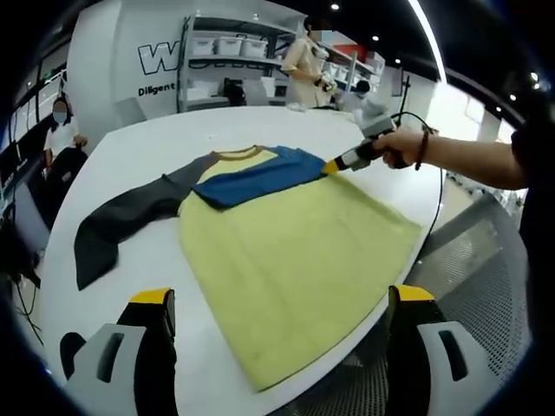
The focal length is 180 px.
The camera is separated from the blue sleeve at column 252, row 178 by 13.3 inches.
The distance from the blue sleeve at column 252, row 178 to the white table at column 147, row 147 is 15.5 inches.
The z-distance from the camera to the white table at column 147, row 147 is 17.1 inches.
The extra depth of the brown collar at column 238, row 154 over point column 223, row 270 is 9.2 inches.
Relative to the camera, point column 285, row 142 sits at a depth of 21.4 inches.
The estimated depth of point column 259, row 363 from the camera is 4.7 inches.
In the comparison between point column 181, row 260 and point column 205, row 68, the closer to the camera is point column 181, row 260.
